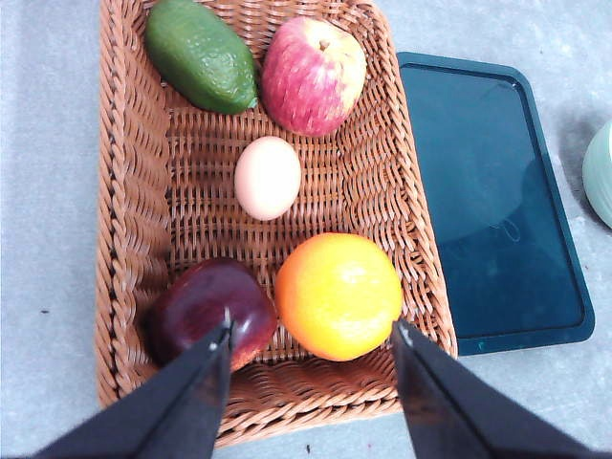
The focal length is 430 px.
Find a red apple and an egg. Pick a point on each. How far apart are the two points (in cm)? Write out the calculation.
Red apple: at (315, 76), depth ≈ 27.7 cm
Egg: at (269, 176), depth ≈ 27.6 cm
Offset across the image ≈ 7.0 cm
Depth offset = 27.7 - 27.6 = 0.1 cm
Straight-line distance = sqrt(offset across the image^2 + depth offset^2) = sqrt(7.0^2 + 0.1^2) = 7.0 cm
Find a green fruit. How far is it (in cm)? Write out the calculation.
Pixel: (202, 56)
Edge pixels: (175, 88), (229, 26)
Size in pixels = sqrt((229 - 175)^2 + (88 - 26)^2) = 82 px
Actual size ≈ 5.5 cm
Depth = focal length * actual size / size in pixels = 430 * 5.5 / 82 = 28.8 cm
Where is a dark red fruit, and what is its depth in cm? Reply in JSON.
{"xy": [208, 308], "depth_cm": 21.9}
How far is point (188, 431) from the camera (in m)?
0.089
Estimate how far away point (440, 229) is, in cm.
36.5
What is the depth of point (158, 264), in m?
0.263
